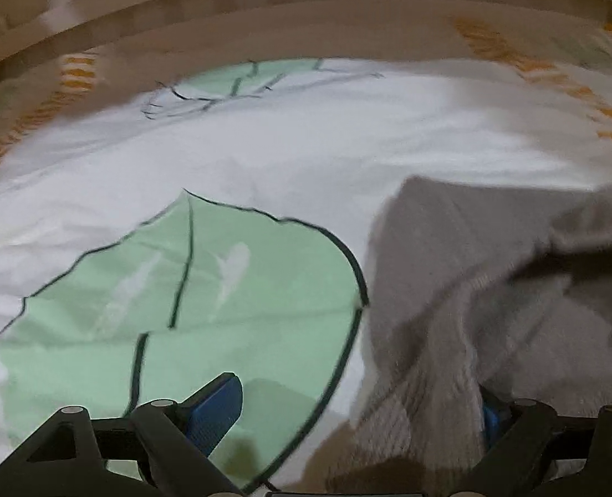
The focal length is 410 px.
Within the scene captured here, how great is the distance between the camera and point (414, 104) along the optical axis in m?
0.37

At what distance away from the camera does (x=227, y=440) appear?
14.1 centimetres

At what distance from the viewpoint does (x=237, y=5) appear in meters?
0.79

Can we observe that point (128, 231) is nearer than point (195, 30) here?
Yes

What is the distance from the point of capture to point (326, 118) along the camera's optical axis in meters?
0.36

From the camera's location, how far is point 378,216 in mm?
253

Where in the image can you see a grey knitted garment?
[461, 272]

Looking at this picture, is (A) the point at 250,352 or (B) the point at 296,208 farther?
(B) the point at 296,208

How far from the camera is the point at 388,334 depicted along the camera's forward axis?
0.16 meters

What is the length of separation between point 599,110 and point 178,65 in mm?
661

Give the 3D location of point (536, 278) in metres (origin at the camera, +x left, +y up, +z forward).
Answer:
(-0.100, -0.011, 0.160)

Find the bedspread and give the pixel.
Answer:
(267,155)

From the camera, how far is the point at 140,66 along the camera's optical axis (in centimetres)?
71.7

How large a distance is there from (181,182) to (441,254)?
0.736 ft

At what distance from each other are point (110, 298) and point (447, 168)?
0.25 meters

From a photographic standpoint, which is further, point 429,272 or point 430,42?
point 430,42

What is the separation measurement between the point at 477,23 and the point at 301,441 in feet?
2.77

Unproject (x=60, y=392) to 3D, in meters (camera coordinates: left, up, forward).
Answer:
(0.124, -0.067, 0.169)

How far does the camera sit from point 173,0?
2.535ft
